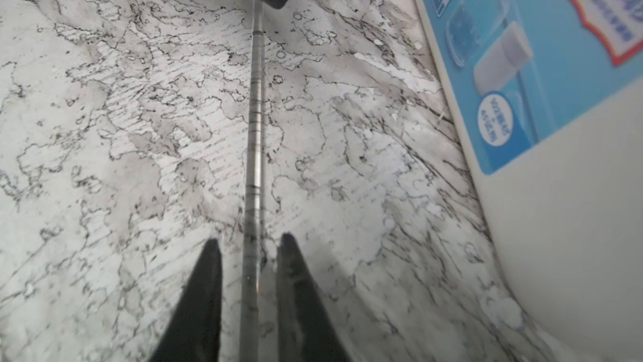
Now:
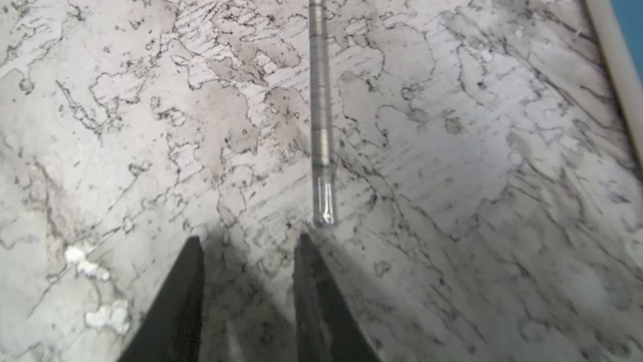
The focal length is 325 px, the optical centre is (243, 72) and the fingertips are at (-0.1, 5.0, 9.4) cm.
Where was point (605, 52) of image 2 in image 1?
[458, 132]
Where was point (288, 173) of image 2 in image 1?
[188, 237]
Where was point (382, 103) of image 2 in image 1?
[278, 173]
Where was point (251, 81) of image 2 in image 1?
[165, 153]
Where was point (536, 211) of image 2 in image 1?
[405, 271]
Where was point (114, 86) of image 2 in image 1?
[41, 155]
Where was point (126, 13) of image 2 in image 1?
[63, 92]
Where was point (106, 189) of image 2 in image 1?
[14, 254]
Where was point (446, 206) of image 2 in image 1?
[327, 267]
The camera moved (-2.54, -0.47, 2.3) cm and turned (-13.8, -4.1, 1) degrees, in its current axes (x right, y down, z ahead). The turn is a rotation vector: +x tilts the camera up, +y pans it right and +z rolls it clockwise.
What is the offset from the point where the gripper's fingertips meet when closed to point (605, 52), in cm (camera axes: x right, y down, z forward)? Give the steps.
Same point in image 1: (458, 132)
Lens distortion: small
With the camera's turn undone = (458, 132) rotated by (13.8, 4.1, -1) degrees = (490, 50)
Disparity in x = 490 − 605 = -115 px
Pixels from centre = 490 − 243 = 247 px
Depth = (focal length × move right − pixels from centre × move ahead) / disparity = (325 × (-2.54) − 247 × 2.3) / (-115) = (-825.5 − 568.1) / (-115) = -1393.6 / (-115) = 12.1 cm
Right of the camera = (x − centre x) × depth / focal length = (605 − 243) × 12.1 / 325 = 13.5 cm
Down from the camera = (y − centre y) × depth / focal length = (52 − 72) × 12.1 / 325 = -0.7 cm
Offset = (right, down, depth) − fingertips = (13.5, -0.7, 12.1) − (-0.1, 5.0, 9.4) = (13.6, -5.7, 2.7) cm
Would closing now pinch that exact spot? no
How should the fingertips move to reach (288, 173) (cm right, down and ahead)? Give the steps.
Same point in image 1: (188, 237)
Lens distortion: small
With the camera's turn undone = (188, 237) rotated by (13.8, 4.1, -1) degrees = (217, 147)
Disparity in x = 217 − 288 = -71 px
Pixels from centre = 217 − 243 = -26 px
Depth = (focal length × move right − pixels from centre × move ahead) / disparity = (325 × (-2.54) − (-26) × 2.3) / (-71) = (-825.5 − (-59.8)) / (-71) = -765.7 / (-71) = 10.8 cm
Right of the camera ≈ 1.5 cm
Down from the camera ≈ 3.2 cm
Offset = (right, down, depth) − fingertips = (1.5, 3.2, 10.8) − (-0.1, 5.0, 9.4) = (1.6, -1.8, 1.4) cm
Would closing now pinch that exact spot? no
